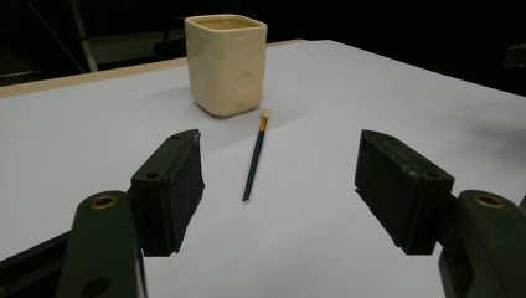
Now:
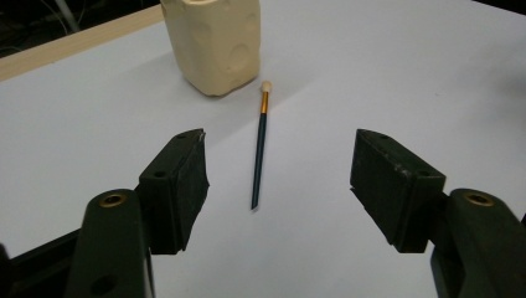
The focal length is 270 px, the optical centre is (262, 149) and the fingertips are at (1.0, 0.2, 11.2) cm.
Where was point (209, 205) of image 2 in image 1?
[203, 206]
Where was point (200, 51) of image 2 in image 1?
[213, 71]
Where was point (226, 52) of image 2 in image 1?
[234, 76]
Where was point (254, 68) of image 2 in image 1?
[257, 98]
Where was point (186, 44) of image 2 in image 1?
[202, 67]
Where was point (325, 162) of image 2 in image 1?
[318, 171]
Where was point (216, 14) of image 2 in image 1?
[230, 42]
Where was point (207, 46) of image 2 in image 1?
[220, 67]
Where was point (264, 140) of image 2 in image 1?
[260, 151]
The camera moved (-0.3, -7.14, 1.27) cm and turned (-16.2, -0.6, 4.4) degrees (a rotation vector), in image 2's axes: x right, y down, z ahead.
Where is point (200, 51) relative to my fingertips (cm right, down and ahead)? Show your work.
In image 1: (213, 71)
Lens distortion: small
Without the rotation = (213, 71) rotated by (16.2, 0.6, -4.4) degrees = (200, -17)
Disparity in y = -17 - 51 = -68 px
Pixels from centre = -17 - 149 = -166 px
Depth = (focal length * move down - pixels from centre * move ahead) / disparity = (270 * (-7.14) - (-166) * 1.27) / (-68) = (-1927.8 - (-210.82)) / (-68) = -1716.98 / (-68) = 25.2 cm
Right of the camera = (x - centre x) * depth / focal length = (200 - 262) * 25.2 / 270 = -5.8 cm
Down from the camera = (y - centre y) * depth / focal length = (51 - 149) * 25.2 / 270 = -9.1 cm
Offset = (right, down, depth) - fingertips = (-5.8, -9.1, 25.2) - (1.0, 0.2, 11.2) = (-6.8, -9.3, 14.0) cm
If I closed now, would that point be between the fingertips? no
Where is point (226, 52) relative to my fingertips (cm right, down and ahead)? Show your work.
In image 1: (234, 76)
Lens distortion: small
Without the rotation = (234, 76) rotated by (16.2, 0.6, -4.4) degrees = (224, -12)
Disparity in y = -12 - 52 = -64 px
Pixels from centre = -12 - 149 = -161 px
Depth = (focal length * move down - pixels from centre * move ahead) / disparity = (270 * (-7.14) - (-161) * 1.27) / (-64) = (-1927.8 - (-204.47)) / (-64) = -1723.33 / (-64) = 26.9 cm
Right of the camera = (x - centre x) * depth / focal length = (226 - 262) * 26.9 / 270 = -3.6 cm
Down from the camera = (y - centre y) * depth / focal length = (52 - 149) * 26.9 / 270 = -9.7 cm
Offset = (right, down, depth) - fingertips = (-3.6, -9.7, 26.9) - (1.0, 0.2, 11.2) = (-4.6, -9.9, 15.7) cm
If I closed now, would that point be between the fingertips? no
